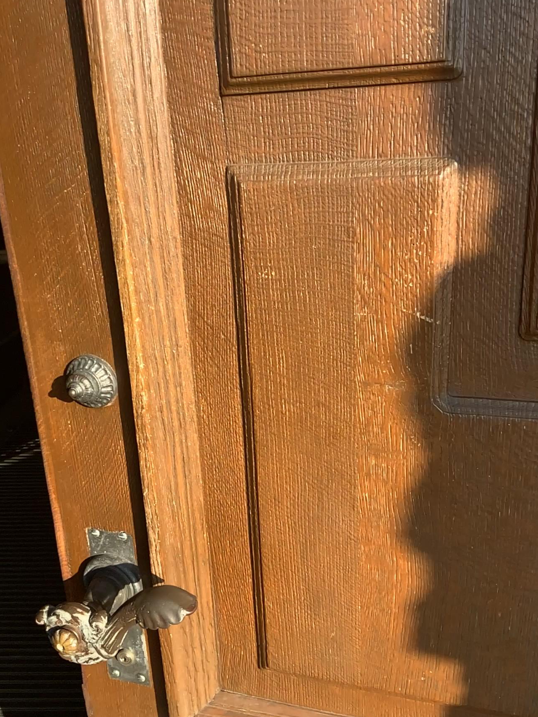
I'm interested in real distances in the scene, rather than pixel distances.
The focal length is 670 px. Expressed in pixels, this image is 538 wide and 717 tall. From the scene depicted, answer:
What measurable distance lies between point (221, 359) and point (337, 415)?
0.44ft

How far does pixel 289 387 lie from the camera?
66cm

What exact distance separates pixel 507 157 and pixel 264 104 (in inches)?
8.4

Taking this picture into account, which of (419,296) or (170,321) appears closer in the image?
(419,296)

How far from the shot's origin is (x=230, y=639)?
31.8 inches

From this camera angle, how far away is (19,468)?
10.3ft

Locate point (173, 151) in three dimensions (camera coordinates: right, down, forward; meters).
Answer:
(-0.09, -0.19, 0.63)

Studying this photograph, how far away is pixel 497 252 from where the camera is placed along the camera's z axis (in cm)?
57

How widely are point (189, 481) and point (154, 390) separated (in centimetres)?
12

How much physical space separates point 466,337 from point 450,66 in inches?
9.0

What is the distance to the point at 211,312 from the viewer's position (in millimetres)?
674

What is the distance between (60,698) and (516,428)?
172cm

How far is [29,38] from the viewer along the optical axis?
0.62 meters

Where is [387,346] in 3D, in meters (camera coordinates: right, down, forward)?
(0.11, -0.01, 0.61)

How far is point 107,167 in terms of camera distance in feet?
2.04

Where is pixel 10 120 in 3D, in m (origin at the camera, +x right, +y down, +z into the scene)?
(-0.25, -0.23, 0.66)

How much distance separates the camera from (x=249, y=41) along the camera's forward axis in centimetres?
57

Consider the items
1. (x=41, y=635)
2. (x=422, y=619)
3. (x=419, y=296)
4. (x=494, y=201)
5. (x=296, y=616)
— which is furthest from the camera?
(x=41, y=635)

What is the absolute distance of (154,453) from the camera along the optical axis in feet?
2.35

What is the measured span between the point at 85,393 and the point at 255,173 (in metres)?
0.30

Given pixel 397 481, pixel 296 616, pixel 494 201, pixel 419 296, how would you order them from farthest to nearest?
pixel 296 616
pixel 397 481
pixel 419 296
pixel 494 201

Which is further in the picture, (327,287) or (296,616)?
(296,616)

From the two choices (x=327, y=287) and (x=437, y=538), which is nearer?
(x=327, y=287)
